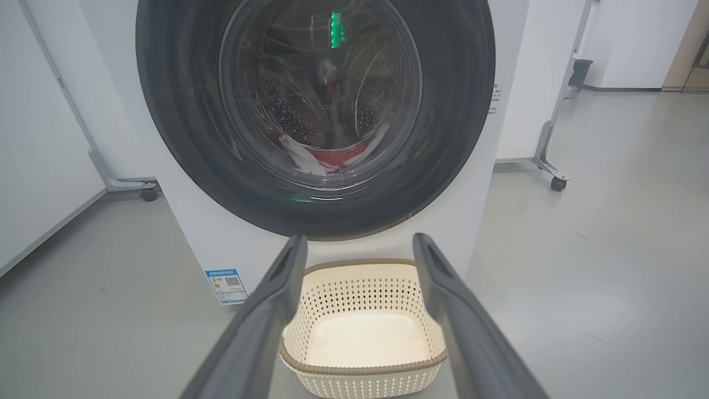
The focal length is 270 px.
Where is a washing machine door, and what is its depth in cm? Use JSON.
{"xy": [455, 110], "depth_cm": 35.1}
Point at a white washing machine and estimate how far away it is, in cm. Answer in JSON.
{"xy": [221, 249], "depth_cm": 47.2}
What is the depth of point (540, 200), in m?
0.871
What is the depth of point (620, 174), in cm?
102.0
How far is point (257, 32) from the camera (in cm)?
33.3
